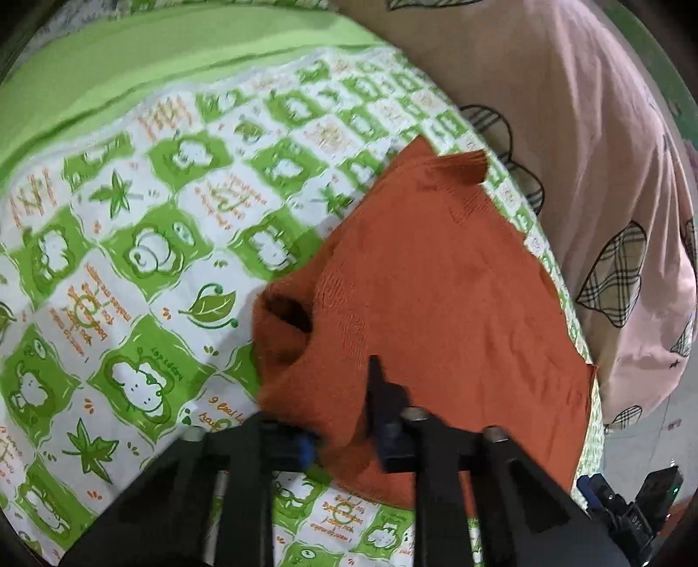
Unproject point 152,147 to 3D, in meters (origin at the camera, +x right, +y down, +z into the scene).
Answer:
(-0.111, -0.085, 0.110)

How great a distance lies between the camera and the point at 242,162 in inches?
5.60

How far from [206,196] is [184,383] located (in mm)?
95

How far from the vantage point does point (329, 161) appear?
176 mm

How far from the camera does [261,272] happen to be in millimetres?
133

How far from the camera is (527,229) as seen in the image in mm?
311

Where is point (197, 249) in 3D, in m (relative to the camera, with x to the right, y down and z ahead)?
(-0.071, -0.021, 0.116)

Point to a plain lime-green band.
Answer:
[144,57]

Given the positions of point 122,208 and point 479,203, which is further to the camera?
point 479,203

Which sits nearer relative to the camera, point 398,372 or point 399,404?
point 399,404

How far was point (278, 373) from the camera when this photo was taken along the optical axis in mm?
113

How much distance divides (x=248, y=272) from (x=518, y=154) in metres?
0.41

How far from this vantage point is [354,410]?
0.09 meters

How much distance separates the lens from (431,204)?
19.5cm

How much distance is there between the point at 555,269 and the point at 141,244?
0.50 meters

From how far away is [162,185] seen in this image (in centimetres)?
11.1

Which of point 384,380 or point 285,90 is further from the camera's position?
point 285,90

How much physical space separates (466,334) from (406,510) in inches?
5.18
